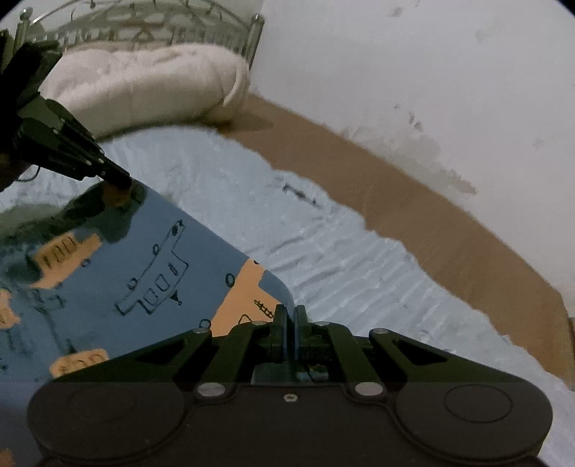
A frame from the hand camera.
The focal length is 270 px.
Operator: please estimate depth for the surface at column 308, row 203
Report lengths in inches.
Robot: 17.6 in
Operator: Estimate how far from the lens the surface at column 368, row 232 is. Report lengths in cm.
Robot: 41.3 cm
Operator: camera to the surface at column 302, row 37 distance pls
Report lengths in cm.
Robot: 117.9 cm
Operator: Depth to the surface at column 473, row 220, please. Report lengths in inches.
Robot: 33.4 in
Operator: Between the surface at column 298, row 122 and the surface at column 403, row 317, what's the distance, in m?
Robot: 1.139 m
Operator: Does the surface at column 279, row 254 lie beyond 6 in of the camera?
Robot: yep
